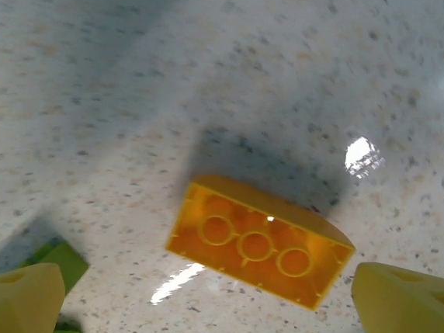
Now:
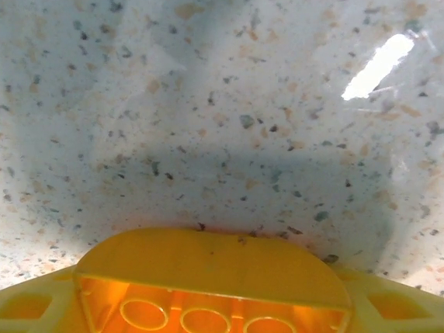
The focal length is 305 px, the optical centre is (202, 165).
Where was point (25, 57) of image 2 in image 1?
[193, 48]
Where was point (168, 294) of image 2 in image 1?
[233, 223]
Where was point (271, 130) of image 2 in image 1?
[324, 136]
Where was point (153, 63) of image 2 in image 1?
[271, 77]
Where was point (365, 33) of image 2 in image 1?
[389, 97]
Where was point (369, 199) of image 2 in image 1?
[367, 195]
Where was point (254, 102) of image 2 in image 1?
[320, 117]
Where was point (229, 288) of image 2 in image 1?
[286, 217]
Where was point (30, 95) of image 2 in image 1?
[183, 72]
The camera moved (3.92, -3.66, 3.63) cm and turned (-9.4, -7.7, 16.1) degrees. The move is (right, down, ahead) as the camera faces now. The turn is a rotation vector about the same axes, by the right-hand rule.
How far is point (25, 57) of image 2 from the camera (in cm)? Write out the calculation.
Same point in image 1: (193, 48)
Lens distortion: small
Without the rotation = (193, 48) rotated by (9.4, 7.7, -16.1) degrees = (192, -11)
Shift in x = 192 - 25 = 167 px
Pixels from centre = 192 - 202 = -10 px
Depth = (focal length · move right - pixels from centre · move ahead) / shift = (305 · 3.92 - (-10) · 3.63) / 167 = (1195.6 - (-36.3)) / 167 = 1231.9 / 167 = 7.4 cm
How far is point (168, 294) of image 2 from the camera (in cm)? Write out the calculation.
Same point in image 1: (233, 223)
Lens distortion: small
Without the rotation = (233, 223) rotated by (9.4, 7.7, -16.1) degrees = (282, 157)
Shift in y = 157 - 294 = -137 px
Pixels from centre = 157 - 165 = -8 px
Depth = (focal length · move down - pixels from centre · move ahead) / shift = (305 · (-3.66) - (-8) · 3.63) / (-137) = (-1116.3 - (-29.04)) / (-137) = -1087.26 / (-137) = 7.9 cm
